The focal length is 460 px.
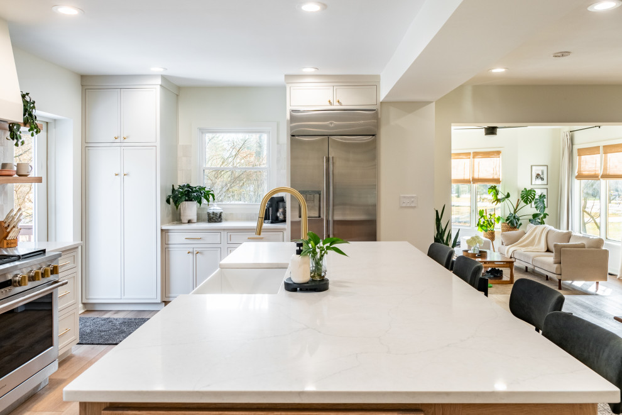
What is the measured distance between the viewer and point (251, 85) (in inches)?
208

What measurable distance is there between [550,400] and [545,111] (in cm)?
504

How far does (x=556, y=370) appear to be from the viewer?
41.5 inches

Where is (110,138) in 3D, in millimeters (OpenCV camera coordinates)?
(-2039, -705, 4723)

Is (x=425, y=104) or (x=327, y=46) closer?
(x=327, y=46)

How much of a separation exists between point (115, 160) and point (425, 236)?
3.27 meters

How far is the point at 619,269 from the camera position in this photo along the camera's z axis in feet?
21.9

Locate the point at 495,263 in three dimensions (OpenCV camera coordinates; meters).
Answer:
(2.35, 0.71, 5.93)

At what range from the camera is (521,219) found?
28.4 ft

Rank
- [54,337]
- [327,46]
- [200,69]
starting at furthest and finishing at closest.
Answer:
[200,69], [327,46], [54,337]

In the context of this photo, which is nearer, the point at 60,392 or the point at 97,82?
the point at 60,392

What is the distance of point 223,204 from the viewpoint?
5.47m

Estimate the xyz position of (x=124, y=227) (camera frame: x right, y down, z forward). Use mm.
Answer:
(-1906, 209, 4758)

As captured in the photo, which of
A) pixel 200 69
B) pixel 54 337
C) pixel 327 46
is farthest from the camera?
pixel 200 69

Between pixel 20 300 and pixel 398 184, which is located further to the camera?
pixel 398 184

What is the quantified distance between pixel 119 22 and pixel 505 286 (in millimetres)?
5391

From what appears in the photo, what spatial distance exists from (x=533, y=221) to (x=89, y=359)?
7.57 m

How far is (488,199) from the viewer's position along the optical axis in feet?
30.0

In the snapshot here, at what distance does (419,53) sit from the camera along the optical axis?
2.97 meters

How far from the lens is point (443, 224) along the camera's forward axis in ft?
18.2

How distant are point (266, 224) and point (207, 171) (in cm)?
107

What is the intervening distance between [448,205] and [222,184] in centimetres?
266

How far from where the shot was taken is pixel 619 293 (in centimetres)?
582
